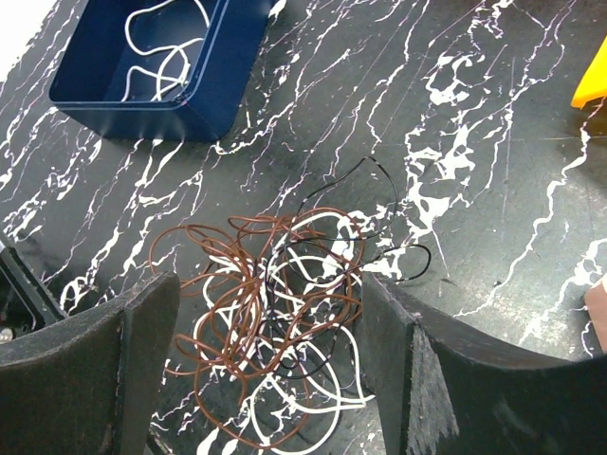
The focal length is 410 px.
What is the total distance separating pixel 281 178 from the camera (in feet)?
1.05

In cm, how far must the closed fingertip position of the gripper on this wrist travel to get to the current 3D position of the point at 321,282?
13.4

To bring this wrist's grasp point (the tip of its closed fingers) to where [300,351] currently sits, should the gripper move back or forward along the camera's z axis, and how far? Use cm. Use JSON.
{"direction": "forward", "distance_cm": 12.3}

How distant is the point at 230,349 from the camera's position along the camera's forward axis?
290 mm

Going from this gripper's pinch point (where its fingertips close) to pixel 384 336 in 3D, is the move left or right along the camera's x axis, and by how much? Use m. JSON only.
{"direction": "right", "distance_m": 0.036}

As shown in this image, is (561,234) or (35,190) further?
(35,190)

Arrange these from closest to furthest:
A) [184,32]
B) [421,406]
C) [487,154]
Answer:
[421,406] → [487,154] → [184,32]

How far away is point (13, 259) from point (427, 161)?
418mm

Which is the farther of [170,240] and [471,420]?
[170,240]

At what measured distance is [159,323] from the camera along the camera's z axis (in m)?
0.13

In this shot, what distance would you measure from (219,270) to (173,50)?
25.4 centimetres

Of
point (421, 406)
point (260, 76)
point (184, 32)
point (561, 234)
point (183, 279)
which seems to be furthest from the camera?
point (184, 32)

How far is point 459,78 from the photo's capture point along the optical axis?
29.0cm

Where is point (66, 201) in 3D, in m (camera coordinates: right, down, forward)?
(-0.247, -0.027, 0.418)

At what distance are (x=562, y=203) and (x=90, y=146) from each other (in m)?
0.43

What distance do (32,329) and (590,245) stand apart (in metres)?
0.44

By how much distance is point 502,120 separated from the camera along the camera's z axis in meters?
0.27

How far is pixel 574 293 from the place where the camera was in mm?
224

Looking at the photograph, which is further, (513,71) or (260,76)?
(260,76)

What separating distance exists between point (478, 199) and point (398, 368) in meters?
0.18

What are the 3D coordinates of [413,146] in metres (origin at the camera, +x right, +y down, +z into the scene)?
(0.076, -0.056, 0.287)

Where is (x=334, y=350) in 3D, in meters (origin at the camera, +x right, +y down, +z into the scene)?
(0.019, 0.079, 0.263)

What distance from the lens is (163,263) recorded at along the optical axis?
341mm

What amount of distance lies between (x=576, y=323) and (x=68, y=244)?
0.42 meters

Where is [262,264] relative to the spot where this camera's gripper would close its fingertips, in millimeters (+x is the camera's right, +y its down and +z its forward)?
(-18, 9, 155)

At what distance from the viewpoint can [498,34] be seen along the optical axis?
0.948 ft

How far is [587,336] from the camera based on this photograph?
0.22 m
